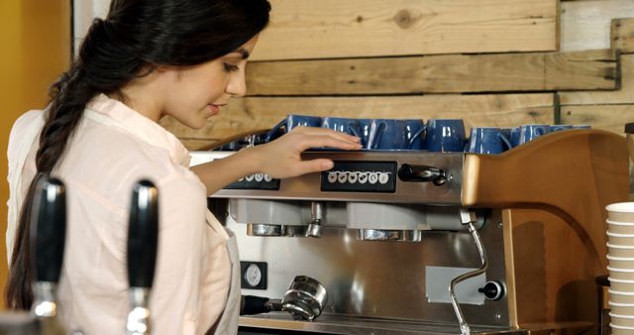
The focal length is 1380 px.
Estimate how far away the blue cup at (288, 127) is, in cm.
265.7
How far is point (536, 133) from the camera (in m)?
2.53
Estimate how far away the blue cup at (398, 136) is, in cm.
255.4
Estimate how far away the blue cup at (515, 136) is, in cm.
256.7
